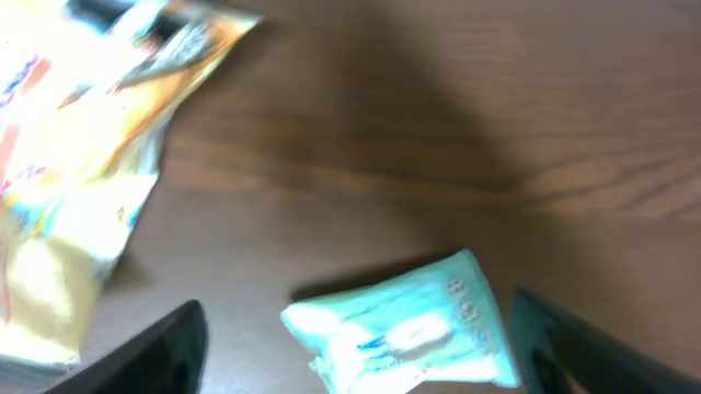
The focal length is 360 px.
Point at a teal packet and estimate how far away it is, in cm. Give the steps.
Location: (395, 334)
Edges: (316, 372), (500, 315)
Size in pixels = √((500 − 316)² + (372 − 315)²) = 193 px
True size ≈ 12.2 cm
Distance from the camera = focal length × true size / size in pixels = 360 × 12.2 / 193 = 22.8 cm
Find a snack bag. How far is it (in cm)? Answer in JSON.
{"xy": [111, 59], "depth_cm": 14.6}
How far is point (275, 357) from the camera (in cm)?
21.2
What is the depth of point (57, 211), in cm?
16.2
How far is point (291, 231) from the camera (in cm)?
22.3
